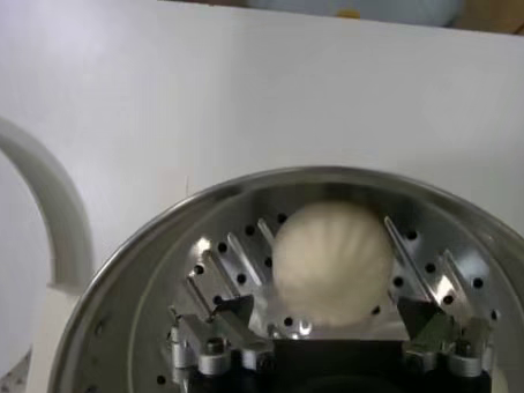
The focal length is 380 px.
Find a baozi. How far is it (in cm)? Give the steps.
Position in the image: (331, 265)
Edges: (272, 264), (394, 264)
Size in pixels = 394 − 272 = 122 px
Real size ≈ 7.2 cm
Depth = focal length × real size ÷ size in pixels = 380 × 7.2 ÷ 122 = 22.4 cm
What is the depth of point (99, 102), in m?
0.40
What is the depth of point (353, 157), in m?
0.39
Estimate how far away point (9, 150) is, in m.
0.41
